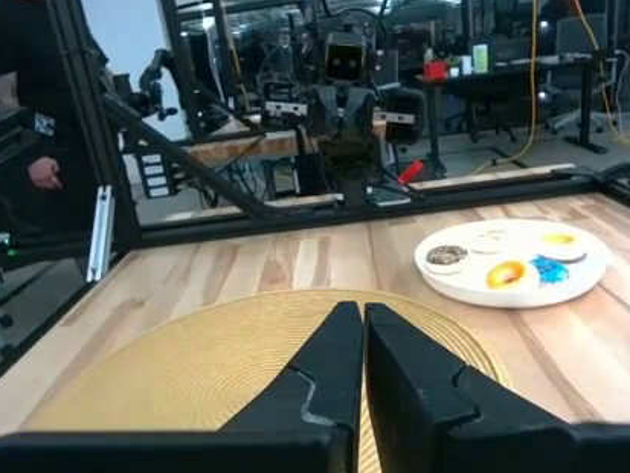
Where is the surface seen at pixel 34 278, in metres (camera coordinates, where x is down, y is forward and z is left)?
(0.272, 3.221, 1.816)

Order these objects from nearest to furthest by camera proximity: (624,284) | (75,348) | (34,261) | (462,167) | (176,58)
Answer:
1. (624,284)
2. (75,348)
3. (34,261)
4. (176,58)
5. (462,167)

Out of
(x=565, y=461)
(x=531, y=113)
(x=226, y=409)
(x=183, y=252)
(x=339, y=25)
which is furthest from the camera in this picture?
(x=531, y=113)

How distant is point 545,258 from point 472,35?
177.08 inches

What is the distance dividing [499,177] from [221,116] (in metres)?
1.460

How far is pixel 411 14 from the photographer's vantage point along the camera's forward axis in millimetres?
4392

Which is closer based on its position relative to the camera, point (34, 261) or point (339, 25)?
point (339, 25)

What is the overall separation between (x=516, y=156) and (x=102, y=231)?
4.378 meters

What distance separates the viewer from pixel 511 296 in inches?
17.62

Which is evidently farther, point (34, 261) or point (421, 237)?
point (34, 261)

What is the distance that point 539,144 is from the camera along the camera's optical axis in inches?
189.92

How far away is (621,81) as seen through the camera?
4.791m

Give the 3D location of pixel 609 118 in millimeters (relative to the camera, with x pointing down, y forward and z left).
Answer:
(-1178, 4895, -2938)

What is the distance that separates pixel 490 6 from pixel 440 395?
502.7 cm

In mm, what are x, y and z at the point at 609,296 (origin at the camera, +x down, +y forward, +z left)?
(56, 456, -275)

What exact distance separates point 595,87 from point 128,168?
519.7 centimetres

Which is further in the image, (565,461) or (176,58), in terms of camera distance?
(176,58)

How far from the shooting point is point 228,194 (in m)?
0.750

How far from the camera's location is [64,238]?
84.1 cm

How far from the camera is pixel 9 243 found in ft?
2.691

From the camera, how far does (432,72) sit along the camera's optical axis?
168.31 inches

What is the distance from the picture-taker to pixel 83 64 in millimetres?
691

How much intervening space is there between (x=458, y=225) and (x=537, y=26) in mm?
4685
